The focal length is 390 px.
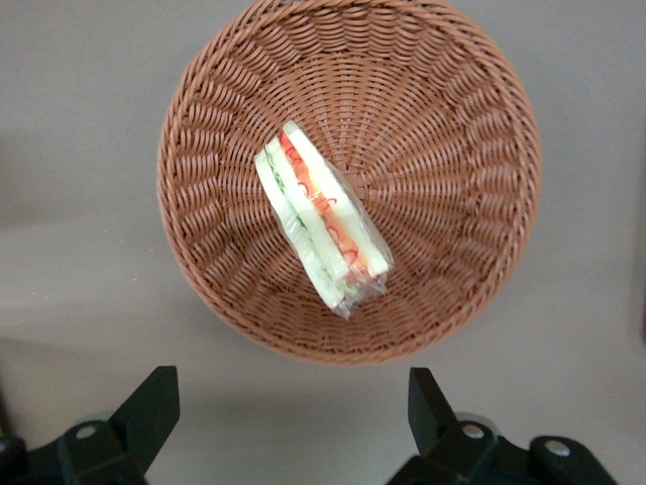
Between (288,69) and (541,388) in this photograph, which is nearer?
(288,69)

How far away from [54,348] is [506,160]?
45.9 cm

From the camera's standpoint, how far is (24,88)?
13.10 inches

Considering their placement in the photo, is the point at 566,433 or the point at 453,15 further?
the point at 566,433

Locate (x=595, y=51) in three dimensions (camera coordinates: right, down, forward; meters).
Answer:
(0.221, -0.161, 0.320)

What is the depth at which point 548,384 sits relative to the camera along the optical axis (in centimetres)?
39.9

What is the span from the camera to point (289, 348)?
0.335 metres

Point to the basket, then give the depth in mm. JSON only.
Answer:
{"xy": [475, 112], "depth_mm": 305}

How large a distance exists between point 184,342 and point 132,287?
0.241ft

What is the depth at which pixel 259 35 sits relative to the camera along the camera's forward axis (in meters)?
0.278

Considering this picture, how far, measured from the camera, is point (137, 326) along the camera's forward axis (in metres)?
0.389

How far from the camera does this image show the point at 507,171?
30.3 cm

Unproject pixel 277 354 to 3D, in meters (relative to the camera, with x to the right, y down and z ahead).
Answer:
(-0.049, 0.107, 0.395)

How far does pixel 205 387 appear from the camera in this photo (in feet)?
1.330

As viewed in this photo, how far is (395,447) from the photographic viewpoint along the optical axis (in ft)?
1.380

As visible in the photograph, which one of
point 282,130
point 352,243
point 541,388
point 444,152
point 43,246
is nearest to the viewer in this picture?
point 352,243

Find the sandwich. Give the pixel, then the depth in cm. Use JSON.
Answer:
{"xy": [320, 223], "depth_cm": 26.3}

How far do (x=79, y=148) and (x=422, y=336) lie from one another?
34.2 centimetres

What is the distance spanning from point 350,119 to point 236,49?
102 millimetres
